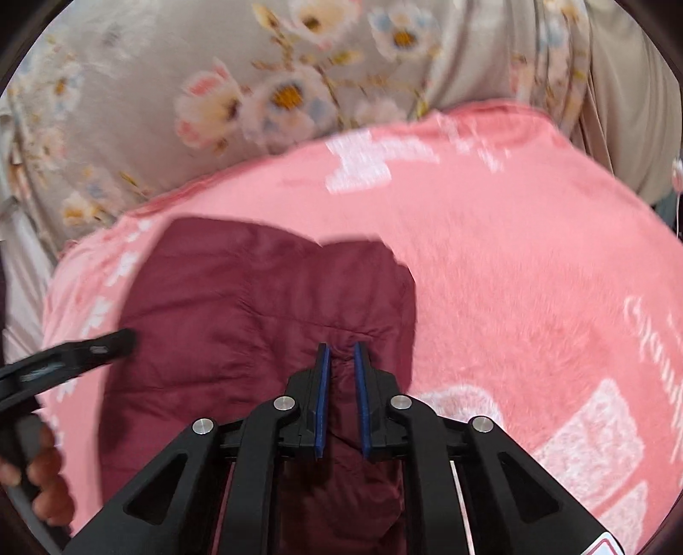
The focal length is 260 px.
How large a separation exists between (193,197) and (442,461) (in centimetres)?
71.3

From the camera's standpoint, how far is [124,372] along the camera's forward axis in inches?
5.11

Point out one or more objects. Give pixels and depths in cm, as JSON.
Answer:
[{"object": "pink blanket", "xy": [534, 278], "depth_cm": 20.6}]

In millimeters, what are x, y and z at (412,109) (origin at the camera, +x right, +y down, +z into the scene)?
(169, -437, 526)

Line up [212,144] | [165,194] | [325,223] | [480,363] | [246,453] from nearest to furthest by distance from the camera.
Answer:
[246,453], [480,363], [325,223], [212,144], [165,194]

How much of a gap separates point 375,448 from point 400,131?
624 millimetres

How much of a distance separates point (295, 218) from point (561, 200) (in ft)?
1.32

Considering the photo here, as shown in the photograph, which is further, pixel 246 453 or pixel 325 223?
pixel 325 223

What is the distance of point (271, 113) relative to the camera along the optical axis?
0.48 metres

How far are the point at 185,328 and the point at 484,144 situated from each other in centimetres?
60.5

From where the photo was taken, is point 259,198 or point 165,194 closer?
point 259,198

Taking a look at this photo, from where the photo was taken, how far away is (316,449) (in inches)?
2.43

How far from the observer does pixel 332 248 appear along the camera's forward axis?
0.622 ft

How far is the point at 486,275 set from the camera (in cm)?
22.4

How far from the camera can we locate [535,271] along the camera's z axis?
21.1cm

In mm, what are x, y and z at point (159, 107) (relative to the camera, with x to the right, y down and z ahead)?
(-402, -392, 368)

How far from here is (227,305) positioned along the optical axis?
0.16m

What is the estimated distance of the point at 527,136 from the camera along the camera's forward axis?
0.43 m
